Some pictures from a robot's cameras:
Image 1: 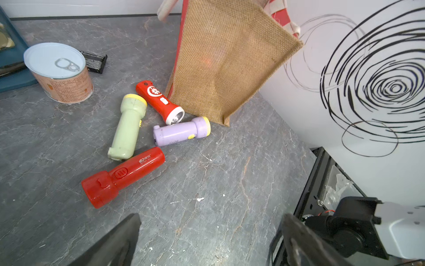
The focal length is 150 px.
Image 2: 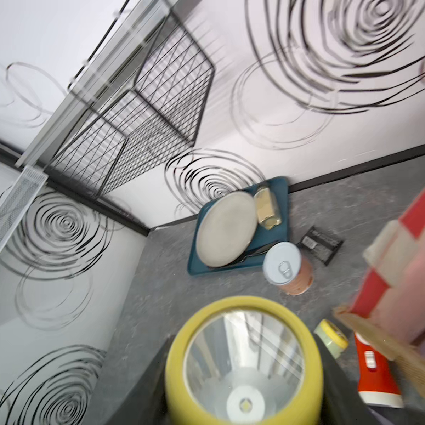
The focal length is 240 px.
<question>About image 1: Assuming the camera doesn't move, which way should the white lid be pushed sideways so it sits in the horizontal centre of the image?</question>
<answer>right</answer>
